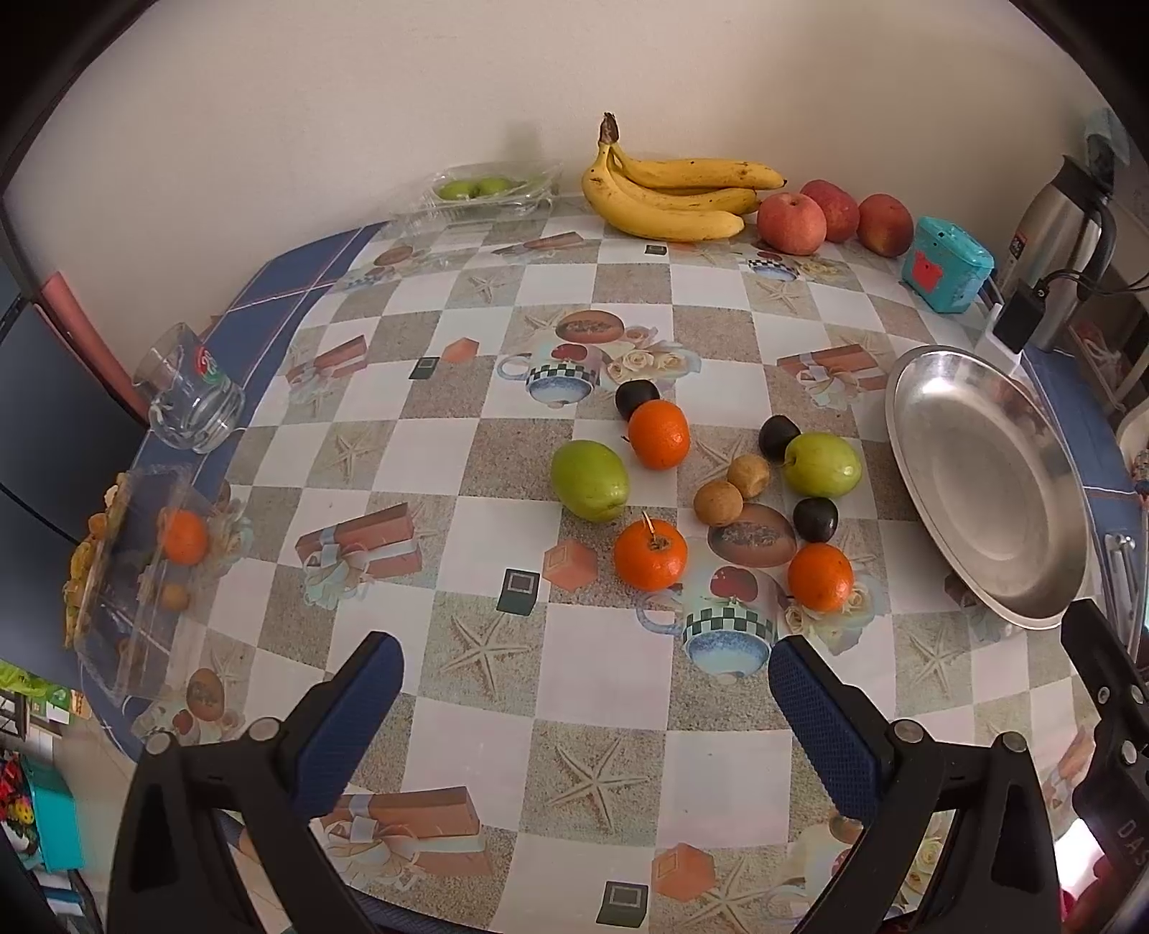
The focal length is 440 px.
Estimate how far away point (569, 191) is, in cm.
46.0
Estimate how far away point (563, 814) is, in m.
0.178
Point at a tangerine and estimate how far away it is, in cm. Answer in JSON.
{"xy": [819, 575], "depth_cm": 19.6}
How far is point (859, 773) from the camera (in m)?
0.060
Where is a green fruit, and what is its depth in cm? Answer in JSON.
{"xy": [588, 475], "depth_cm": 22.7}
